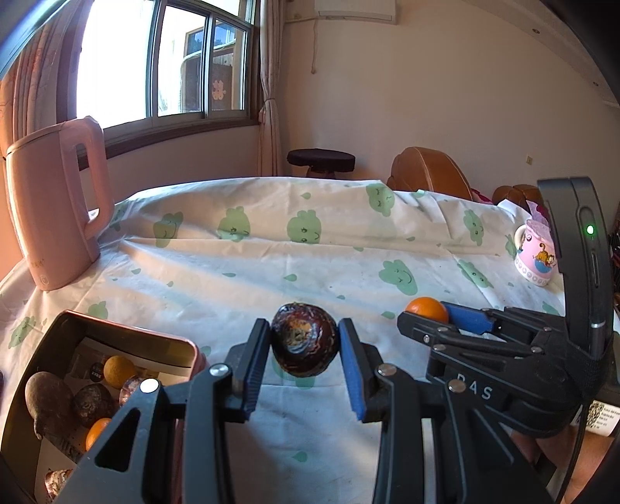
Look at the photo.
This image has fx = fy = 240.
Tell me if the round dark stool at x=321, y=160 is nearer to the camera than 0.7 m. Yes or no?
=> no
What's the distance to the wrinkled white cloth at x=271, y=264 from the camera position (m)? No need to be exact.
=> 0.26 m
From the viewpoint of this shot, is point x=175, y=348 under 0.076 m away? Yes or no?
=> no
